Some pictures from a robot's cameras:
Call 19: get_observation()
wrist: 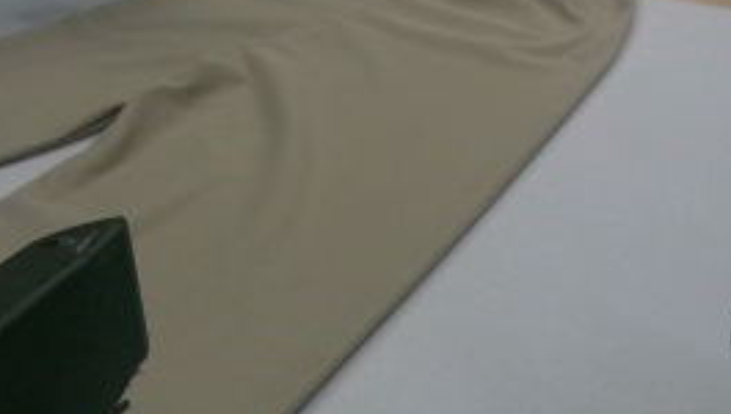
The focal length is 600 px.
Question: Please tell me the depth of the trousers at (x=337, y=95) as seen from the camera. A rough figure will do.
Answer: Roughly 0.31 m from the viewpoint.

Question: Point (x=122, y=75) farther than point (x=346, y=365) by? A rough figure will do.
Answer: by 0.18 m

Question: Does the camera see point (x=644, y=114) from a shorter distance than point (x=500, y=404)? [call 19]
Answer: no

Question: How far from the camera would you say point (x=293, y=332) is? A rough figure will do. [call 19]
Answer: I'd say 0.18 m.

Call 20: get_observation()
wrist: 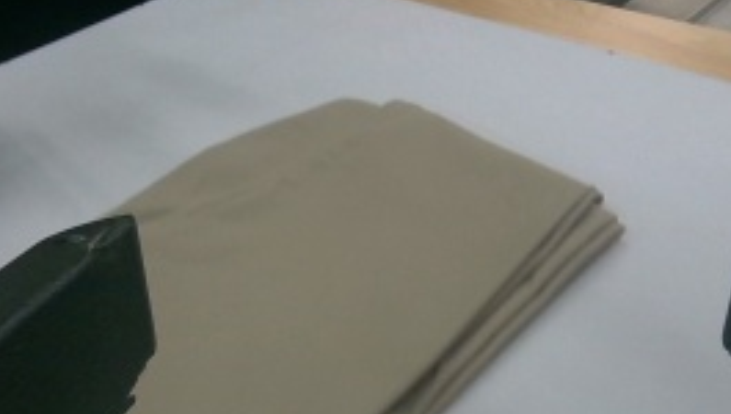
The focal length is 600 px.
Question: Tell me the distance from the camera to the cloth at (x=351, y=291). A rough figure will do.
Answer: Looks like 0.25 m.

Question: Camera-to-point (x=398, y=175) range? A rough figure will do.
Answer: Maybe 0.31 m.

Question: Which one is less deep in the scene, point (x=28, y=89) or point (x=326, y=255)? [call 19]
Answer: Point (x=326, y=255) is the nearer one.

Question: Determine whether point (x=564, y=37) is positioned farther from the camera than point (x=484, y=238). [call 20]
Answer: yes

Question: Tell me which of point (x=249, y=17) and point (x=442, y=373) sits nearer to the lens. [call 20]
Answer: Looks like point (x=442, y=373).

